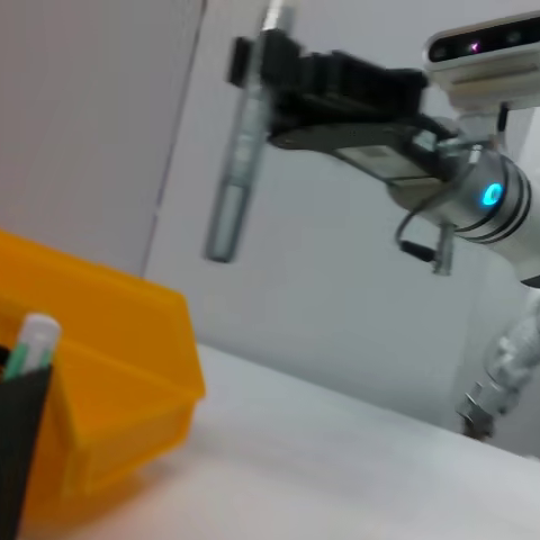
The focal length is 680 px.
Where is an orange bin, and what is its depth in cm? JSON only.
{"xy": [100, 359], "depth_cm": 49.0}
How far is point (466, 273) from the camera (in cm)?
78.1
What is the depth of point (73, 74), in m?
0.62
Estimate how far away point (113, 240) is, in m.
0.77
